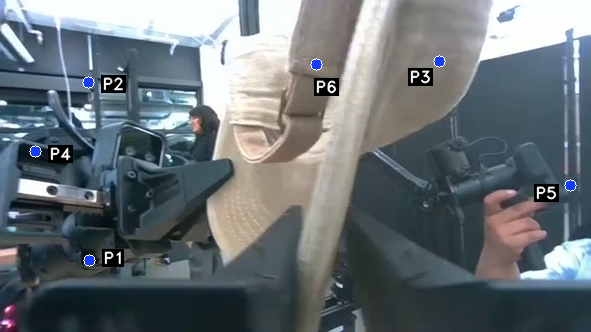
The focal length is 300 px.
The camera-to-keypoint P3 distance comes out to twelve centimetres.
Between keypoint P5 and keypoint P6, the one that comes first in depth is keypoint P6.
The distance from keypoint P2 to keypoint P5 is four hundred fifty-three centimetres.
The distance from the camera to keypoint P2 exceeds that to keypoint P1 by three hundred thirty-six centimetres.
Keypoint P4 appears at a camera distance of eighteen centimetres.
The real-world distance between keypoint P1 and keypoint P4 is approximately eight centimetres.
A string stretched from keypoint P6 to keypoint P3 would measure five centimetres.
